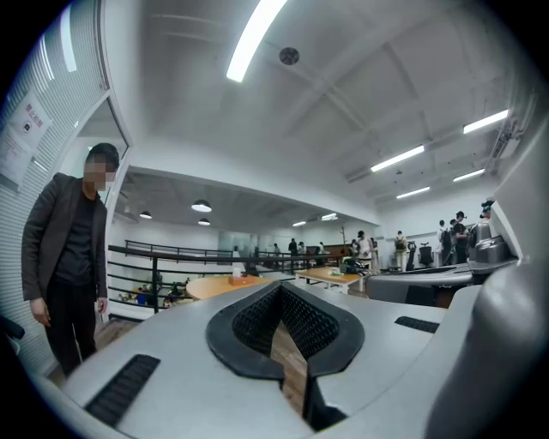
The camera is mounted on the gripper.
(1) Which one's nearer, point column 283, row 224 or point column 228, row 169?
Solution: Point column 228, row 169
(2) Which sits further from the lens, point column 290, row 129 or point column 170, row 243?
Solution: Point column 170, row 243
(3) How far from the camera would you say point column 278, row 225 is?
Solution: Around 7.43 meters
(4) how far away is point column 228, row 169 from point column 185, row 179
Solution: Around 0.71 meters
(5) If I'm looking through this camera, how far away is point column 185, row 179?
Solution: Around 1.75 meters
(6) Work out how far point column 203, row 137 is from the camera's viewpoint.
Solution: Around 1.90 meters
